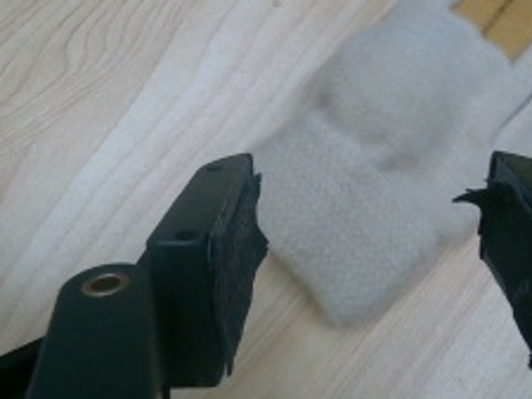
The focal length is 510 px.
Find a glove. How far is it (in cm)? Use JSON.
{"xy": [443, 88], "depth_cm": 20.7}
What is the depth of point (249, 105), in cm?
21.6
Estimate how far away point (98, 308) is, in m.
0.068
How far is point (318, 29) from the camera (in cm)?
23.4
